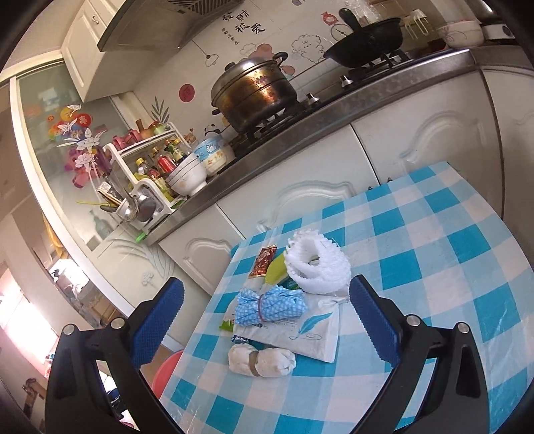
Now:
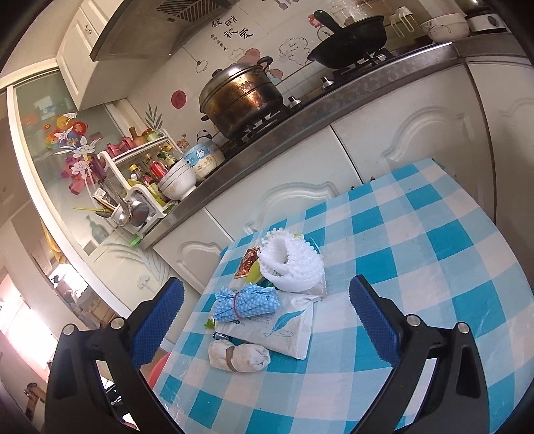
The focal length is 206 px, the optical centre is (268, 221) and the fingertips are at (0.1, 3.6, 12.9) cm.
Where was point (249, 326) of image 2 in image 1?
[273, 329]
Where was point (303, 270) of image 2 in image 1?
[333, 272]
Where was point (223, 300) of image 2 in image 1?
[246, 303]
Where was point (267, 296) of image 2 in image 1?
[295, 299]
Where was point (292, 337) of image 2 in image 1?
[321, 340]
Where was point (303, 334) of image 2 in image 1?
[331, 336]
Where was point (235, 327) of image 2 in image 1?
[257, 331]
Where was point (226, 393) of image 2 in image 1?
[247, 398]
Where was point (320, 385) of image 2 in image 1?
[351, 387]
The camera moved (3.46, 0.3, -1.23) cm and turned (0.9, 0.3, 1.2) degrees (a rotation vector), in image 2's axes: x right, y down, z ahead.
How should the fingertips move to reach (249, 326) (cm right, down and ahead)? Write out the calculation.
Match in image 1: (273, 329)
Lens distortion: too large to triangulate
Depth by eye ≈ 25.9 cm
Right of the camera ≈ -2.6 cm
Down from the camera ≈ 14.6 cm
Offset = (right, down, depth) − fingertips = (-2.6, 14.6, 25.9) − (0.1, 3.6, 12.9) = (-2.7, 11.0, 13.0) cm
Between the fingers? no
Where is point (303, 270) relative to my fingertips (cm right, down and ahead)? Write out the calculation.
Match in image 1: (333, 272)
Lens distortion: too large to triangulate
Depth by eye ≈ 23.4 cm
Right of the camera ≈ 4.1 cm
Down from the camera ≈ 5.8 cm
Offset = (right, down, depth) − fingertips = (4.1, 5.8, 23.4) − (0.1, 3.6, 12.9) = (4.0, 2.2, 10.5) cm
Between the fingers? no
